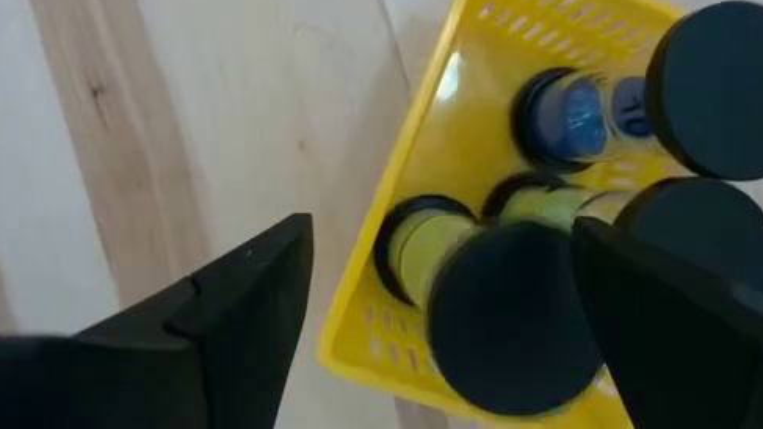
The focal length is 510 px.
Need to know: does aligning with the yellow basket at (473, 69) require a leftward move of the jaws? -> No.
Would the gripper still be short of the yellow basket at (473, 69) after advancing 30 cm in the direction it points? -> No.
